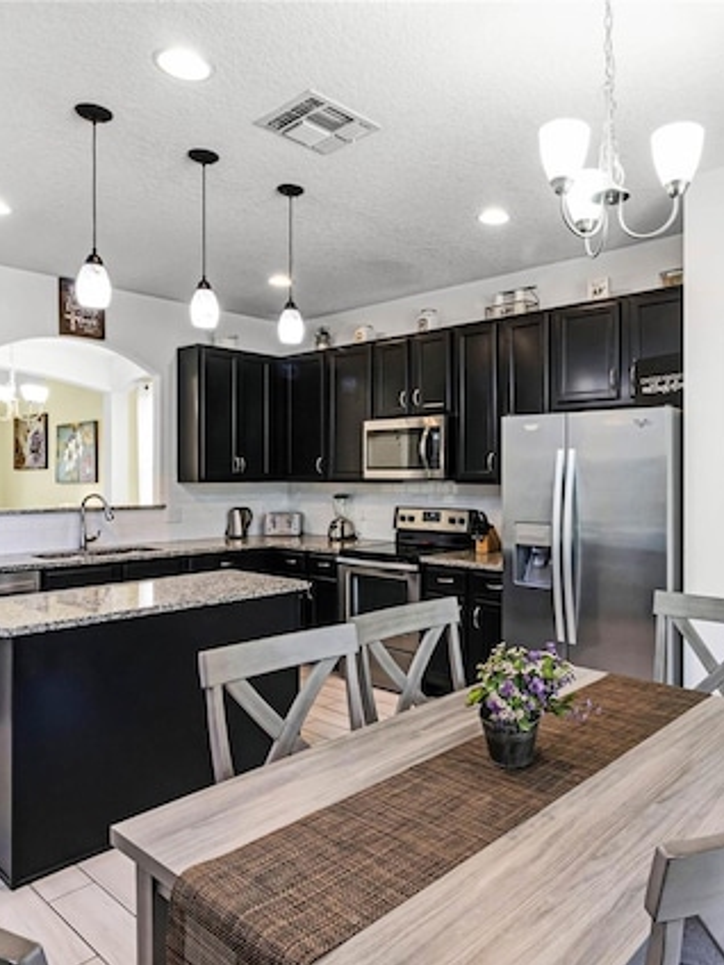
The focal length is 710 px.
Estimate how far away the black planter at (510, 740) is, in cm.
156.2
